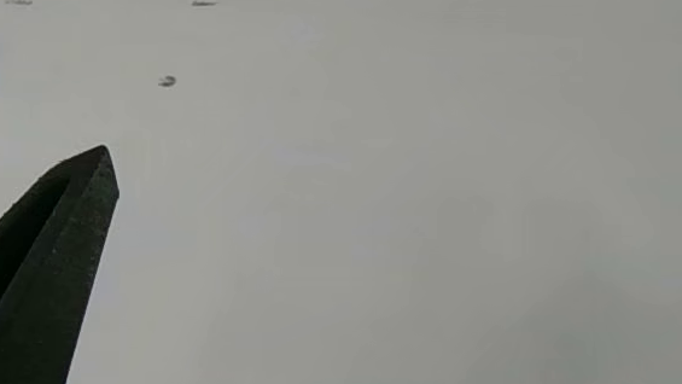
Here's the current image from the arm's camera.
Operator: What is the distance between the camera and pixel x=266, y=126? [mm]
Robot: 362 millimeters
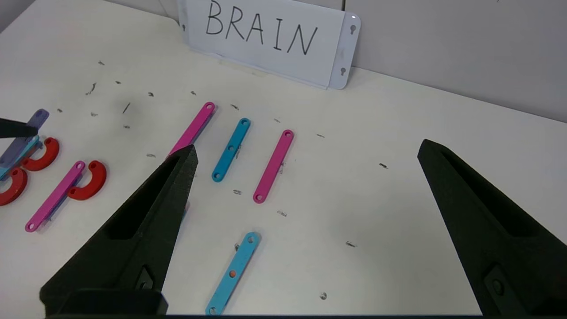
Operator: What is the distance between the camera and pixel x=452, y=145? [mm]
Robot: 432 millimeters
